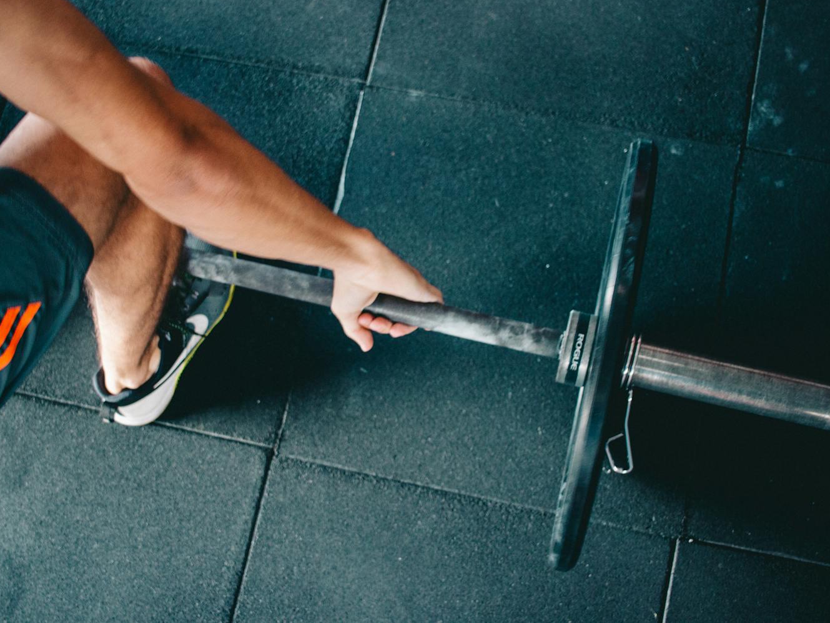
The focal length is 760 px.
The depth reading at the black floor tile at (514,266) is 105.8 centimetres.
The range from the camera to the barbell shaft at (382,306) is 78.6 centimetres.
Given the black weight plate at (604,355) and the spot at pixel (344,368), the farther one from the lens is the spot at pixel (344,368).
